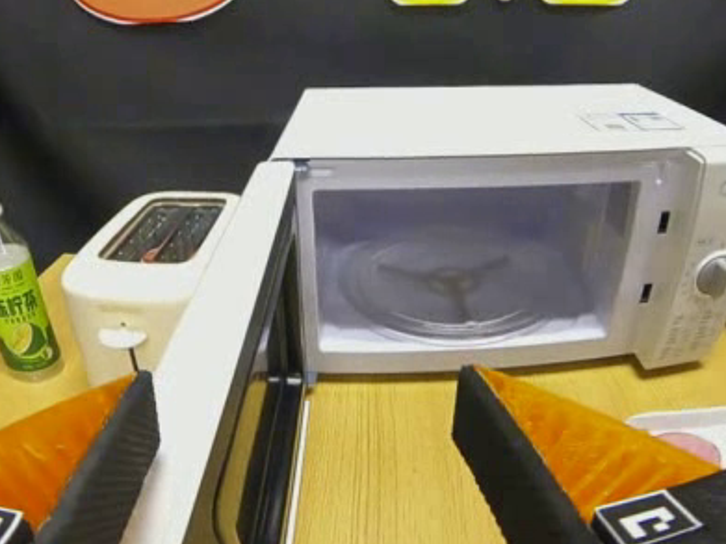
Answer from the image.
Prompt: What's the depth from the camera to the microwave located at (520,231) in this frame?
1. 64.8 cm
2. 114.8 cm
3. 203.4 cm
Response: 1.

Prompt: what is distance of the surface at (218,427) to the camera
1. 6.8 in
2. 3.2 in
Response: 1.

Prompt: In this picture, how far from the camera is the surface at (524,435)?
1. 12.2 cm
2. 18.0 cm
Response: 1.

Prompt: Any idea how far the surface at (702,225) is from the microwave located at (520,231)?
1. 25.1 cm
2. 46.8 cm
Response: 1.

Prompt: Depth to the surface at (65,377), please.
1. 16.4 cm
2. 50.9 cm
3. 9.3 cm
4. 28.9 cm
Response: 2.

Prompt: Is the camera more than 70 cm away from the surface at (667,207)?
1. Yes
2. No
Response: 2.

